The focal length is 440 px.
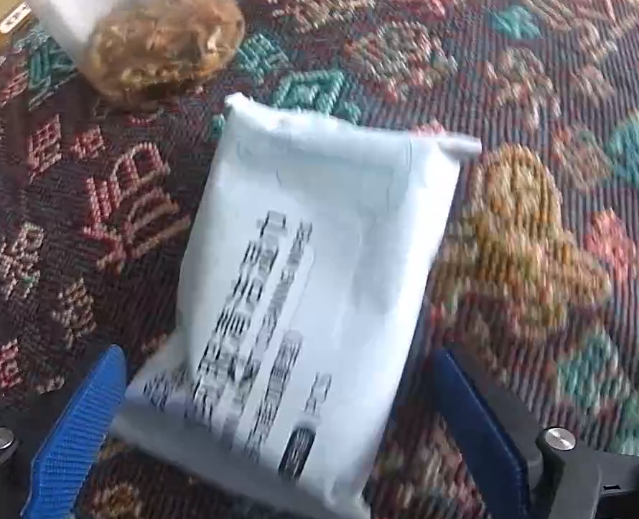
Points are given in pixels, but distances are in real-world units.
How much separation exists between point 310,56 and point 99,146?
108mm

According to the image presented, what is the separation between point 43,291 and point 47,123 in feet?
0.337

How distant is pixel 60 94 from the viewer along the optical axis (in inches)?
8.30

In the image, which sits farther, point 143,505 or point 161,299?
point 161,299

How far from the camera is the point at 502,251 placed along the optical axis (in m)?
0.132

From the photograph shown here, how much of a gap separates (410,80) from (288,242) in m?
0.091

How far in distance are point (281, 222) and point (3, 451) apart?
0.092 m

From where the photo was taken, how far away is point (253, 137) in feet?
0.432

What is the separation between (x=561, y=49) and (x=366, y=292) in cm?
14.3

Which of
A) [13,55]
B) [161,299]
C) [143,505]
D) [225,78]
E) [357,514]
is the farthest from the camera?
[13,55]

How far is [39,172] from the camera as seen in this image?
0.627 ft

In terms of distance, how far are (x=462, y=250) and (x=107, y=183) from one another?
0.148 m

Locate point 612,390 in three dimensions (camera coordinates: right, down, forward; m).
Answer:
(0.090, 0.041, 0.110)

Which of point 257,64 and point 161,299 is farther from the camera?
point 257,64

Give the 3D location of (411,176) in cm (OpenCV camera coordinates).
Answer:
(2.6, -2.3, 12.1)

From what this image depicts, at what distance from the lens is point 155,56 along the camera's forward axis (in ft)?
0.571

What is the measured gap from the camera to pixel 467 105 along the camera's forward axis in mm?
156

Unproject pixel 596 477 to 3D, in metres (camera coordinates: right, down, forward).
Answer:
(0.050, 0.040, 0.061)

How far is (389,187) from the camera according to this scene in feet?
0.398

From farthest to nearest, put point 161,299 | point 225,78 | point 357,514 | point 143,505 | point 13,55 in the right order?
point 13,55 > point 225,78 > point 161,299 > point 143,505 > point 357,514

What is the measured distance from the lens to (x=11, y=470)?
0.059 metres

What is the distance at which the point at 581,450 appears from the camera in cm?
6.9

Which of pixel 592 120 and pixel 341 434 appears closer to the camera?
pixel 341 434
